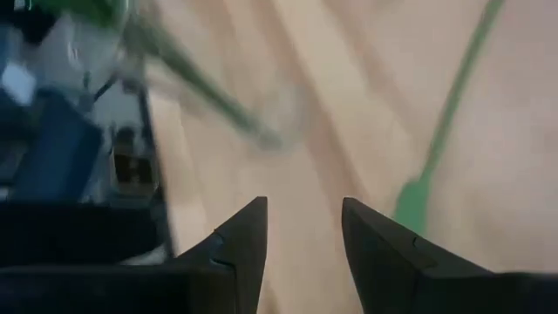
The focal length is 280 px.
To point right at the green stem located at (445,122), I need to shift 9.3 cm to the right and 1.5 cm up.
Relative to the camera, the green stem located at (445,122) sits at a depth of 17.6 cm.
